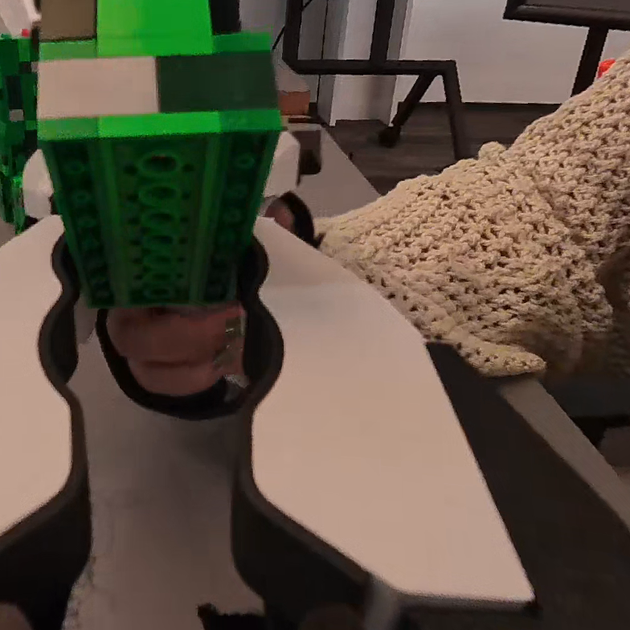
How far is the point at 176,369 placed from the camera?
0.236m

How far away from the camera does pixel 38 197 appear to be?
0.137 m

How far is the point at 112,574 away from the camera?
22.3 centimetres

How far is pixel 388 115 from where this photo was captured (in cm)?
409.7

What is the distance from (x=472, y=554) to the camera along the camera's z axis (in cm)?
7.3

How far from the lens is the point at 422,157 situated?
349.7 centimetres
